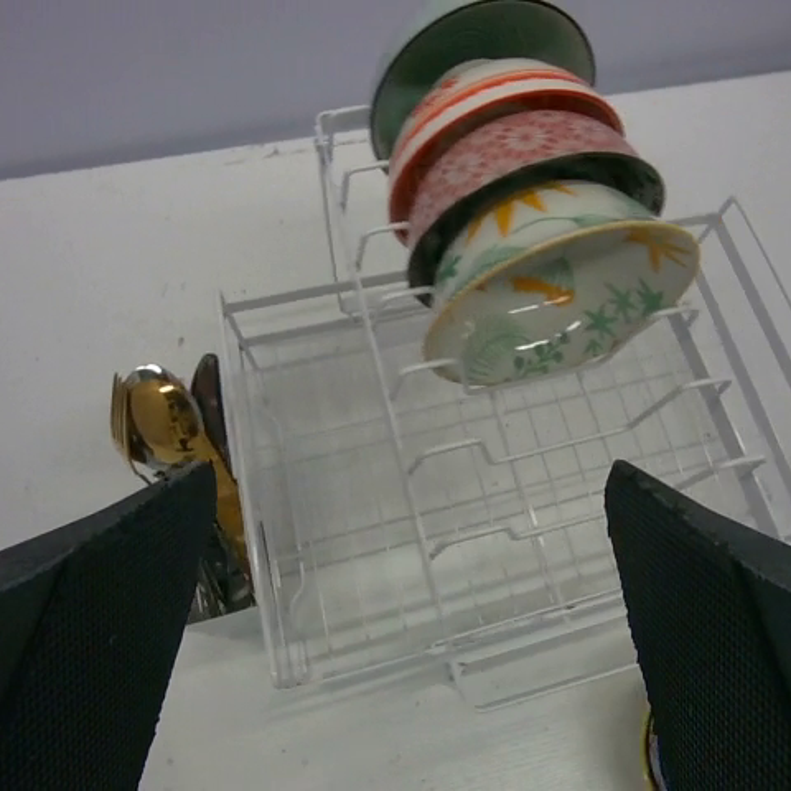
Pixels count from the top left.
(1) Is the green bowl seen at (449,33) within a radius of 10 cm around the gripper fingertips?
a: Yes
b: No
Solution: b
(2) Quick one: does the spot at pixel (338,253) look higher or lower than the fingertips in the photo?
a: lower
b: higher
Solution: b
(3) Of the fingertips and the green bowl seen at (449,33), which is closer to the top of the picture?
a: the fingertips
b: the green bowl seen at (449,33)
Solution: b
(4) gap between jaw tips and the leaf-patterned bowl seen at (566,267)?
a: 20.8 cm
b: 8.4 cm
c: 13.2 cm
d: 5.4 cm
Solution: a
